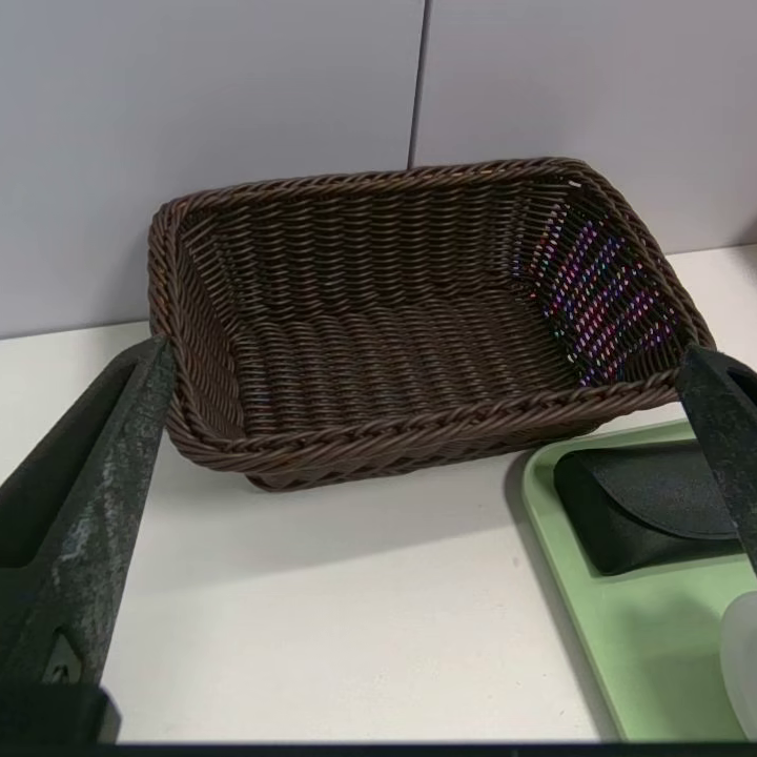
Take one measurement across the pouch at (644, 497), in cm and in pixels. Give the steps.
Actual span ≈ 6.7 cm
Edges: (635, 446), (656, 564)
Span in the image = √((656 - 635)² + (564 - 446)²) = 120 px
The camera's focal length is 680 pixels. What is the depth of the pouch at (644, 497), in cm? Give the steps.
Depth = focal length × actual span / span in the image = 680 × 6.7 / 120 = 38.0 cm
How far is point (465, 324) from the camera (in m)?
0.49
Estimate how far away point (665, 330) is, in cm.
39.2
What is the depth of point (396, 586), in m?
0.38
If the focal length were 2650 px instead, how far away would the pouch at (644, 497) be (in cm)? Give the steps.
Depth = focal length × actual span / span in the image = 2650 × 6.7 / 120 = 148.0 cm
